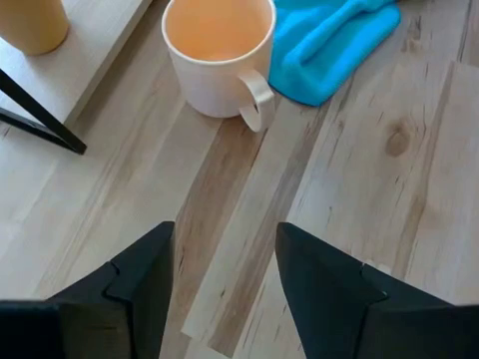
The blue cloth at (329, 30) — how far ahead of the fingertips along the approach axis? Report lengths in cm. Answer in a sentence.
Counting only the direction the gripper points, the blue cloth at (329, 30) is ahead of the jaw tips by 24.8 centimeters.
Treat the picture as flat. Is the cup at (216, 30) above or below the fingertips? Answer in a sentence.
The cup at (216, 30) appears above the fingertips in the picture.
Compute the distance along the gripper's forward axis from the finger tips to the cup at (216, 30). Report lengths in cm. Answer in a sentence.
The gripper's remaining advance to be level with the cup at (216, 30) is 22.7 centimeters.
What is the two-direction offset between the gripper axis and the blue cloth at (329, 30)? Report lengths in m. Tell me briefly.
Go 0.114 meters to the right and 0.088 meters up.
